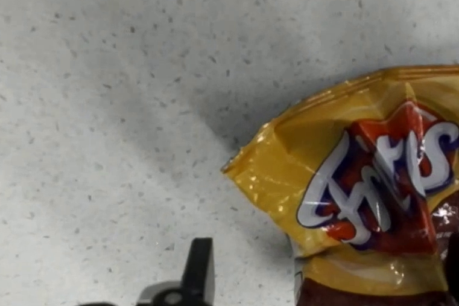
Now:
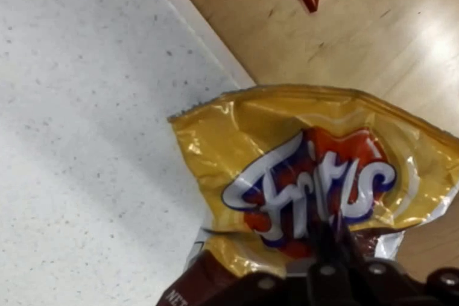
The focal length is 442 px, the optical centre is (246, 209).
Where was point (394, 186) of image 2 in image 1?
moved
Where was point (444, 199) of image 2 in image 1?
moved
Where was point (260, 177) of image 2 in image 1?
moved
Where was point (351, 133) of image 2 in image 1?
moved
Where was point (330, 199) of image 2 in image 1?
moved
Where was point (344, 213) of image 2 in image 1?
moved
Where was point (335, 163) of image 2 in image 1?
moved
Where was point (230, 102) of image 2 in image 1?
moved
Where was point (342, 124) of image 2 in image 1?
moved
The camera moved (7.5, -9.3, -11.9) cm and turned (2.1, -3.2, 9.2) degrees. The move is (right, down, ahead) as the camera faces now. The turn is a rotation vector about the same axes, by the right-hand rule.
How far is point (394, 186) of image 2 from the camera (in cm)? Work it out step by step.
Same point in image 1: it moved, so can't triangulate
Depth ≈ 16.5 cm
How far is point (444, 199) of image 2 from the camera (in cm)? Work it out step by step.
Same point in image 1: it moved, so can't triangulate
Depth ≈ 16.9 cm
